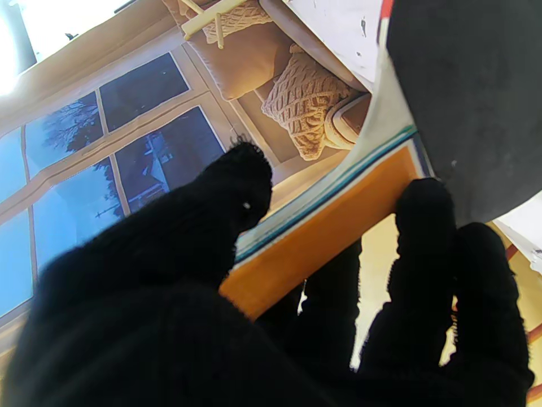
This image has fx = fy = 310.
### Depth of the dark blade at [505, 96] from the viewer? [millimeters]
It's about 114mm away.

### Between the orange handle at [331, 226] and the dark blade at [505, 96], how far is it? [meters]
~0.089m

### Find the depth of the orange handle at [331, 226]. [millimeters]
It's about 103mm away.

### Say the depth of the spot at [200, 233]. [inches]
2.7in.

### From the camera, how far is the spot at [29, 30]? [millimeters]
Depth: 3879mm.

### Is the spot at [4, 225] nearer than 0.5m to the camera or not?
No

